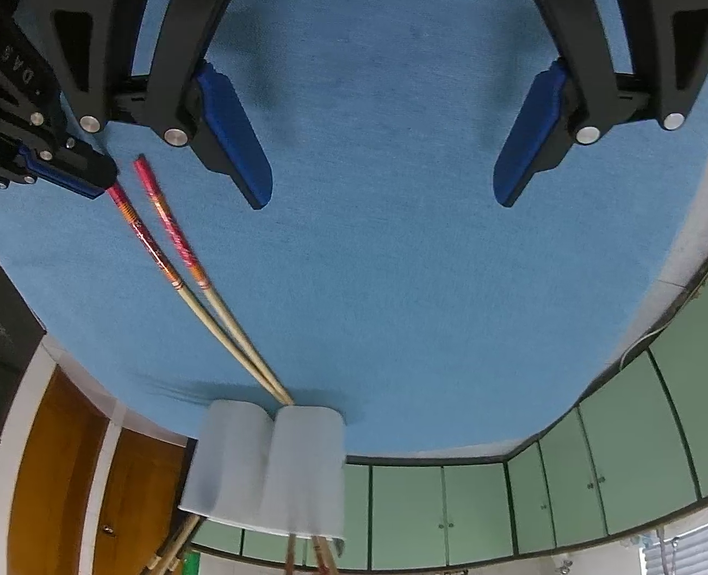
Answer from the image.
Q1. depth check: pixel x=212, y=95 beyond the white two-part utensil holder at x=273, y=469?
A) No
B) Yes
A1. A

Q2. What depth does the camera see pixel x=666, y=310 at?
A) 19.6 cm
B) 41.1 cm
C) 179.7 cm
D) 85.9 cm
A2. D

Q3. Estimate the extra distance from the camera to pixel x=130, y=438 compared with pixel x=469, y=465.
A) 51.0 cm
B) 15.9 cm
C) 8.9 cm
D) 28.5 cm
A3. D

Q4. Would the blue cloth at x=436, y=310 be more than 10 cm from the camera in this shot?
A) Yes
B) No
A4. A

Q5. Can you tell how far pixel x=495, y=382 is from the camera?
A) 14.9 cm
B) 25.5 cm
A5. B

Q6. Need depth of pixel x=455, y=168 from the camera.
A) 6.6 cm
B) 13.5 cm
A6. B

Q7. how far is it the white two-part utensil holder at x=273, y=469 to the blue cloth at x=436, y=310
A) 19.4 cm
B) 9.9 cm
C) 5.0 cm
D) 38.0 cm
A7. A

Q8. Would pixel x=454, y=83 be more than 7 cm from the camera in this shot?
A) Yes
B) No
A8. A

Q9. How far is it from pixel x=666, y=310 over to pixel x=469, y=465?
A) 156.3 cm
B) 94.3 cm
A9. A

